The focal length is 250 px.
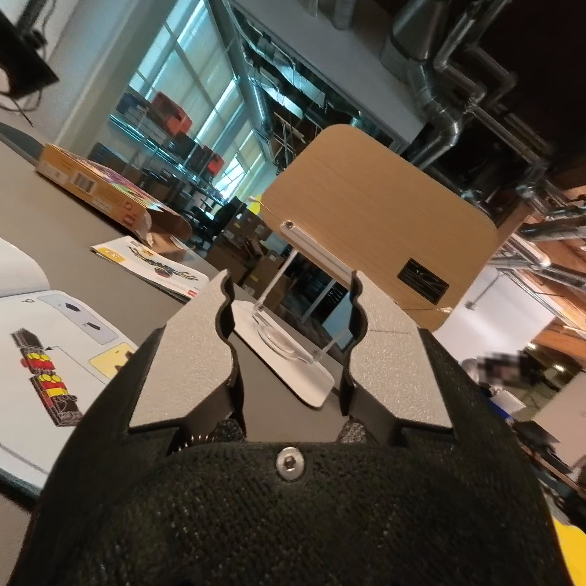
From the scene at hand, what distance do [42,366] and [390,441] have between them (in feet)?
0.592

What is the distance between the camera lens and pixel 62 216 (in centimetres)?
30.0

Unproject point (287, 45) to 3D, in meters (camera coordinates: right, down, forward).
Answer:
(-0.050, -2.455, 2.440)

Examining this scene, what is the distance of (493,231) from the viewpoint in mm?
386

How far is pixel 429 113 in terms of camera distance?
7.590 ft

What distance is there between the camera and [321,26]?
93.39 inches

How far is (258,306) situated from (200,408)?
37.9cm

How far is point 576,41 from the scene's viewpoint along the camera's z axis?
6.133 feet

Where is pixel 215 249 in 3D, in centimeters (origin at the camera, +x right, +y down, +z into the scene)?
(-89.8, -49.9, 284.3)

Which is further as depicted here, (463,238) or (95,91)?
(95,91)

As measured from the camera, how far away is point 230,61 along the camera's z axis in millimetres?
4431

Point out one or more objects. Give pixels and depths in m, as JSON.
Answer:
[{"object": "open instruction booklet", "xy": [47, 342], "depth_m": 0.149}]

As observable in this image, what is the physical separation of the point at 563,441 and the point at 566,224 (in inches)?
189.79

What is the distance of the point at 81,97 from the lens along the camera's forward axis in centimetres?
241.4

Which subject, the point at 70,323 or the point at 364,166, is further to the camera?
the point at 364,166

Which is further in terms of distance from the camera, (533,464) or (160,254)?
(533,464)

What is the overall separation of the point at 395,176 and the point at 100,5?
365.9cm

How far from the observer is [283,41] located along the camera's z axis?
95.49 inches
